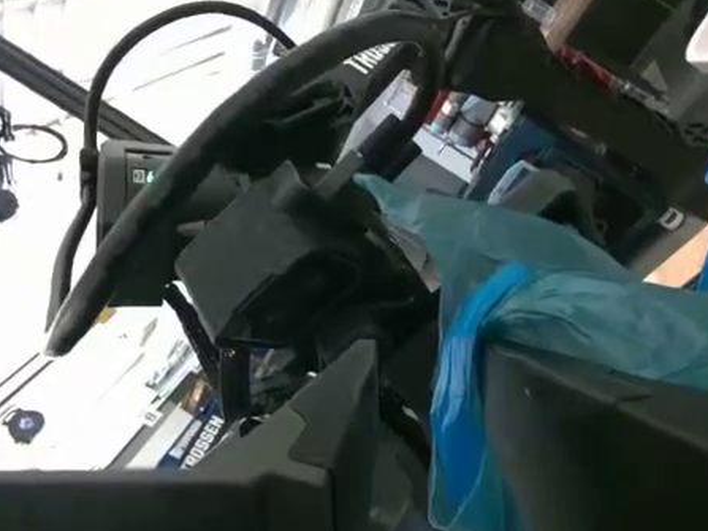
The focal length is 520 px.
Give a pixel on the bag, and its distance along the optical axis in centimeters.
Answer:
(479, 338), 9.9 centimeters

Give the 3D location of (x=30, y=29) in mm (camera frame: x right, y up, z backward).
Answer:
(-1659, 1215, -2696)

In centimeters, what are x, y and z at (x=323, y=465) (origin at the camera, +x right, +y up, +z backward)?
(-0.4, -2.4, -6.2)

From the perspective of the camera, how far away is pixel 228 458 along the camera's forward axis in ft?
0.208

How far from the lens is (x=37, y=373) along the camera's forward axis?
293.8 centimetres

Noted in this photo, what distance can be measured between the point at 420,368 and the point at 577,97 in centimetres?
38.9

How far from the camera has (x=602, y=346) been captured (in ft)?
0.293

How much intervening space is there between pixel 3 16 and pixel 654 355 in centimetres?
322.7

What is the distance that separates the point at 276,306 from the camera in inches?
6.76

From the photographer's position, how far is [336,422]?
7.1cm

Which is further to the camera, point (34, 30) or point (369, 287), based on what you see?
point (34, 30)

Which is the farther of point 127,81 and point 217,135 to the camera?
point 127,81

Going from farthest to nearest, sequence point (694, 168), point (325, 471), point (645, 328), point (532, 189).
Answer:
point (694, 168)
point (532, 189)
point (645, 328)
point (325, 471)

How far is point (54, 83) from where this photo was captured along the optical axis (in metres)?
0.725

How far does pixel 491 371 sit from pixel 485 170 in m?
2.523

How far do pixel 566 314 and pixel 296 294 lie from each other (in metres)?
0.100

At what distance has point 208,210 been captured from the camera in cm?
22.7

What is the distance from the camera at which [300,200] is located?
163 mm
